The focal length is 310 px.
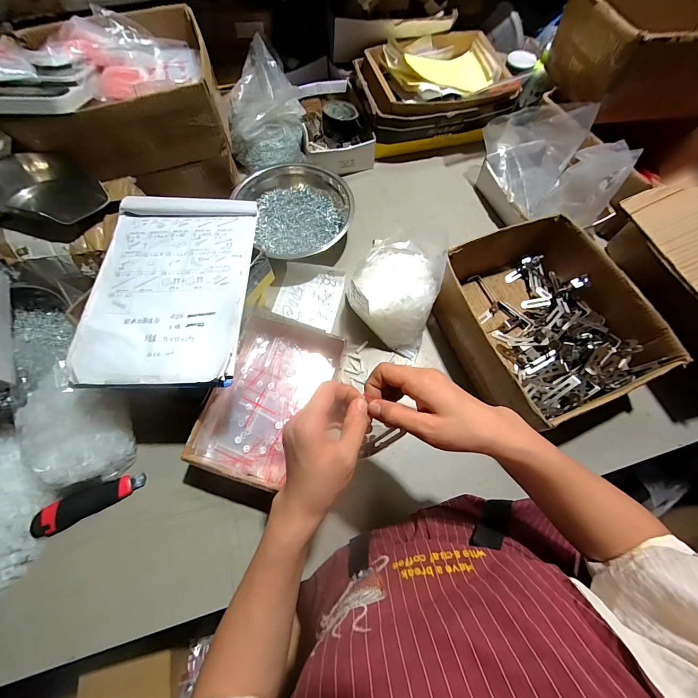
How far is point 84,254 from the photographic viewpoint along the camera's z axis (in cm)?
50.5

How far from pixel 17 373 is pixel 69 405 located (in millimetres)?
135

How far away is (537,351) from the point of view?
1.816 feet

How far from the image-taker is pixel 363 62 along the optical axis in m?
0.74

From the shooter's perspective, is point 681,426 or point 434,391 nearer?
point 434,391

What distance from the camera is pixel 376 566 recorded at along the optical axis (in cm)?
30.1

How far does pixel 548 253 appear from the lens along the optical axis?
591 millimetres

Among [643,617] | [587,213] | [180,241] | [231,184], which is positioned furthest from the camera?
[231,184]

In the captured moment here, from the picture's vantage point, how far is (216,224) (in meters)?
0.49

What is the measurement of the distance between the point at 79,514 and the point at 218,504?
0.20 m

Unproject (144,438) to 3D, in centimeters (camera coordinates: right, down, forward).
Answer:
(-34.2, 14.9, 52.2)

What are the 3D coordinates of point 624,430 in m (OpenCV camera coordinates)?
(0.484, 0.144, 0.550)

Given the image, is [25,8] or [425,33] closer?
[25,8]

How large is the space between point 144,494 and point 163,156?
0.59m

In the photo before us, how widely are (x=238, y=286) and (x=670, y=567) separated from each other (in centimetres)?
52.8

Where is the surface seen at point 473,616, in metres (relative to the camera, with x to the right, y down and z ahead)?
(0.088, 0.189, 0.221)

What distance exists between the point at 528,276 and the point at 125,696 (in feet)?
3.34

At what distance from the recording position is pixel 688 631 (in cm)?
21.6

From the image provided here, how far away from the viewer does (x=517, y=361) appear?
56.3 centimetres

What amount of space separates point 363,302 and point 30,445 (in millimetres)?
537

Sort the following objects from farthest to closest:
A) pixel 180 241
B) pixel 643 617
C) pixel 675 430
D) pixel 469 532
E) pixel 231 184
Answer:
pixel 231 184
pixel 675 430
pixel 180 241
pixel 469 532
pixel 643 617

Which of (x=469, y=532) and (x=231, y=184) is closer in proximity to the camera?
(x=469, y=532)

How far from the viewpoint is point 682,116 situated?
640 millimetres
